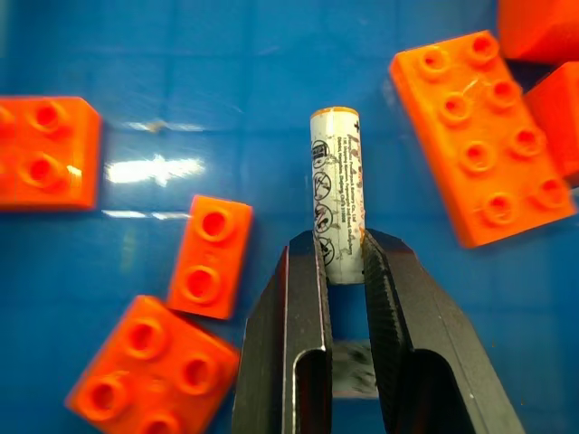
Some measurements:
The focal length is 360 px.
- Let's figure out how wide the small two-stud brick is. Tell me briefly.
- The small two-stud brick measures 17 mm across.
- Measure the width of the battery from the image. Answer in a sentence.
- The real-world width of the battery is close to 13 mm.
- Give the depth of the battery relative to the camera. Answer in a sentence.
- The z-distance from the camera to the battery is 94 mm.
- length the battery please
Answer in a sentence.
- The object referred to as the battery is roughly 47 mm long.
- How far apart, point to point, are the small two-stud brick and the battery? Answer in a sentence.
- The actual distance between the small two-stud brick and the battery is close to 39 mm.
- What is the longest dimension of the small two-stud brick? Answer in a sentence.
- The maximum extent of the small two-stud brick is roughly 31 mm.
